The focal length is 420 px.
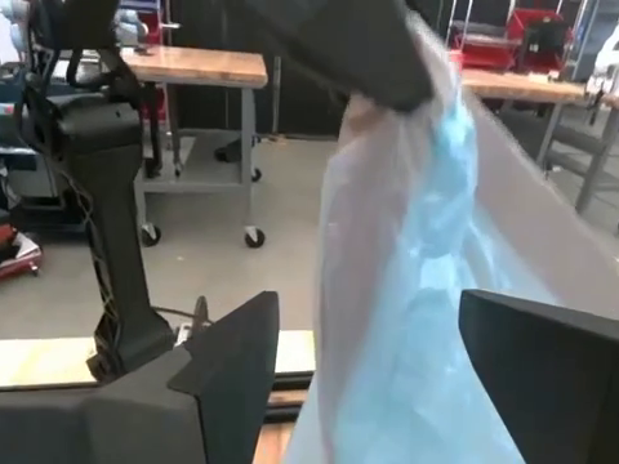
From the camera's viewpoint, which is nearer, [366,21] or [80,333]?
[366,21]

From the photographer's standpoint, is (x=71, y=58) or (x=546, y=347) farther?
(x=71, y=58)

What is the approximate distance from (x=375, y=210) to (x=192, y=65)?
236.9cm

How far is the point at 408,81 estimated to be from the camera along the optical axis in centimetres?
10.8

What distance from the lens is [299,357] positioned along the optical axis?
68.0cm

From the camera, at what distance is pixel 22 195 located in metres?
2.363

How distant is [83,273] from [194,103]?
199.3 centimetres

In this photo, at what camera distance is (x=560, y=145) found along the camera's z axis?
10.774 feet

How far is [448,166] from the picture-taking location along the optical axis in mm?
113

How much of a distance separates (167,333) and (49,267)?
6.682ft

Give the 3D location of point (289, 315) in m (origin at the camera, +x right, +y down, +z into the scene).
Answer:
(-0.094, 0.403, 2.029)

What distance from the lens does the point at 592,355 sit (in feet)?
0.206

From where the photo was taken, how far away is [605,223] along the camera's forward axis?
129.15 inches

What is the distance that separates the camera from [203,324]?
674 mm

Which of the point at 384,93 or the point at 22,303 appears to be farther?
the point at 22,303

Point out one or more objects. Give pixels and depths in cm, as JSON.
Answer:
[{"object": "light-blue bag", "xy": [432, 258], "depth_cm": 12.1}]

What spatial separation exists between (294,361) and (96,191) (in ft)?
1.361

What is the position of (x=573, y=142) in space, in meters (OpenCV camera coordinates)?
(1.971, -0.669, 3.005)
